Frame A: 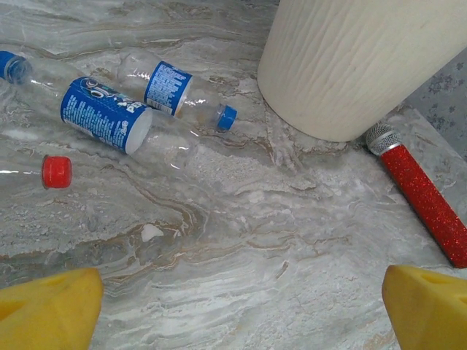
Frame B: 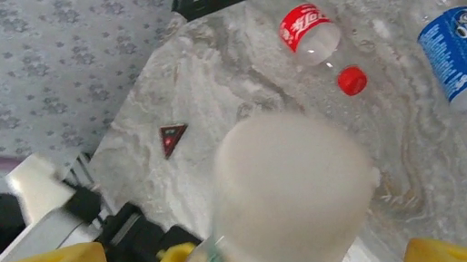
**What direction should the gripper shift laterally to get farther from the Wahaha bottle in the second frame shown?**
left

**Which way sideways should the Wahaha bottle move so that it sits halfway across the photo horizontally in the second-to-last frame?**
right

